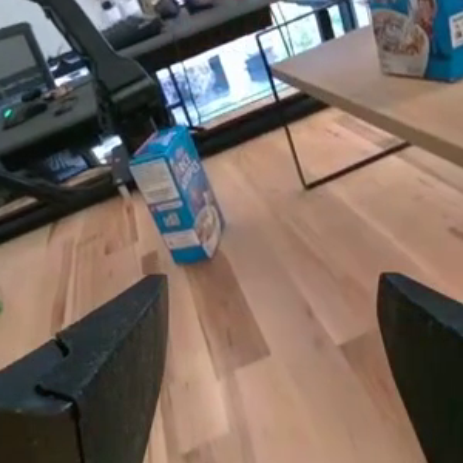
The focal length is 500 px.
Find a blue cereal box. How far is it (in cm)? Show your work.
Pixel: (165, 165)
Endpoints: (153, 135), (204, 260)
Apparent size = sqrt((204 - 153)^2 + (260 - 135)^2) = 135 px
Actual size: about 13.4 cm
Depth = focal length * actual size / apparent size = 500 * 13.4 / 135 = 49.6 cm
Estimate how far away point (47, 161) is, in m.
1.122
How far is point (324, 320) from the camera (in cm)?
38.1
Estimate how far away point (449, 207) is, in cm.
45.1
